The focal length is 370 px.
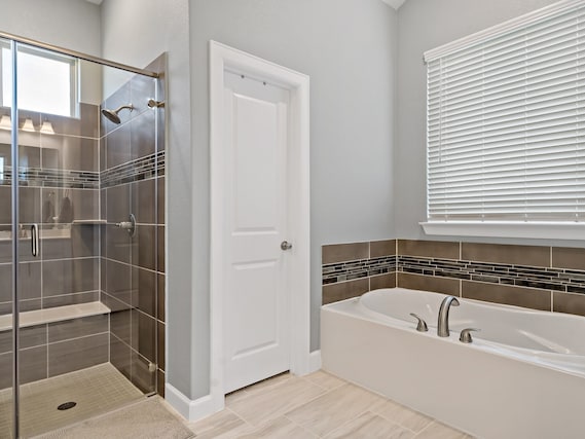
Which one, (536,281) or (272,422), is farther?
(536,281)

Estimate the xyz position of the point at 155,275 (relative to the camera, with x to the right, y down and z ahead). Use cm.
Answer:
(-83, 34, 224)

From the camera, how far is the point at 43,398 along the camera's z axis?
6.50ft

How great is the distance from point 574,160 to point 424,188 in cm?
102

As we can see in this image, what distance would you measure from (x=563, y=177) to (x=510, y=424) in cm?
156

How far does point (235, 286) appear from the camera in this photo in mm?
2302

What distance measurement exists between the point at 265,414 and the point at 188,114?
67.4 inches

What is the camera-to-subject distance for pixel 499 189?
268 cm

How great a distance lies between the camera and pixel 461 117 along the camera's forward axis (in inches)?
113

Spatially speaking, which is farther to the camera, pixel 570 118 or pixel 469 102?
pixel 469 102

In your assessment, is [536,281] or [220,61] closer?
[220,61]

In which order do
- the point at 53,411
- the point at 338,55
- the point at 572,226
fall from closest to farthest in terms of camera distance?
the point at 53,411, the point at 572,226, the point at 338,55

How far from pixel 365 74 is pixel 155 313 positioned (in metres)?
2.36

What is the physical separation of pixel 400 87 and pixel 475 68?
0.63 meters

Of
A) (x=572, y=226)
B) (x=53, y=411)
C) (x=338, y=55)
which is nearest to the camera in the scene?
(x=53, y=411)

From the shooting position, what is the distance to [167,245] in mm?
2163

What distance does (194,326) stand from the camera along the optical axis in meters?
2.00

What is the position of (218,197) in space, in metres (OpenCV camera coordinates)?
(-0.42, -0.12, 2.08)

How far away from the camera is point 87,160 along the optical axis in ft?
7.04

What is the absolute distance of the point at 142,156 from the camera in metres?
2.27

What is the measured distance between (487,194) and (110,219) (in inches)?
103

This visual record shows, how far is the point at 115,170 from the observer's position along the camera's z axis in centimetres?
224

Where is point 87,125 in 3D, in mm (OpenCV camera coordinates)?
(-1200, -548, 2151)
